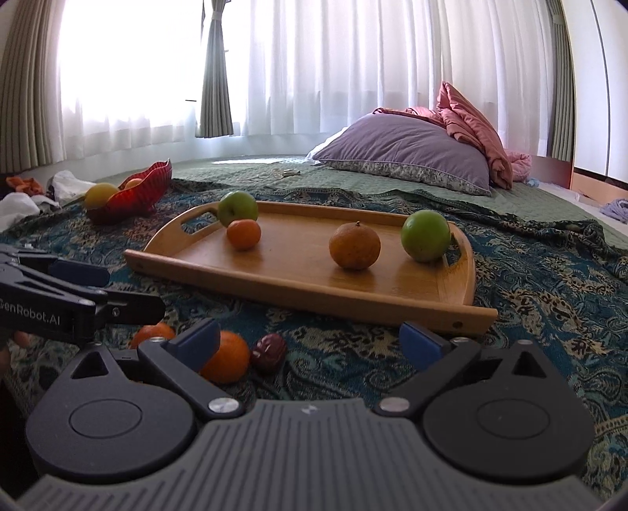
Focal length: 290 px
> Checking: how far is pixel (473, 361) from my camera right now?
7.3 cm
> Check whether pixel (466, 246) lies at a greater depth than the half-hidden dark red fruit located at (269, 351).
yes
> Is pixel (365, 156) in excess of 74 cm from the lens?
yes
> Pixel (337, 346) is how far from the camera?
20.0 cm
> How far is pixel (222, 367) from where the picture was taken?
15.6 cm
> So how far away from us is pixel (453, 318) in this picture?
19.7 cm
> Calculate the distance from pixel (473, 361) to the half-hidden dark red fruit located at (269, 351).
13.0 cm
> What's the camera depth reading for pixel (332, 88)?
155.8 cm
